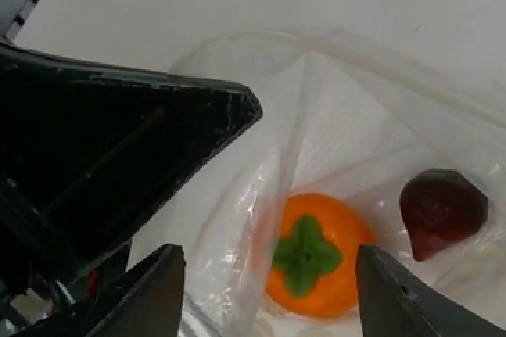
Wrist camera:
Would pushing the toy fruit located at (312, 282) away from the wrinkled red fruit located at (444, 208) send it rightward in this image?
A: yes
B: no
B
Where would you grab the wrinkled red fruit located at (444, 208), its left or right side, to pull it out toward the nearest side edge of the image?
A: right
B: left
A
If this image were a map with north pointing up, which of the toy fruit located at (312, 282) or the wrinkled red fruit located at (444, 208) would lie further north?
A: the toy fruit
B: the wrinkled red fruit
B
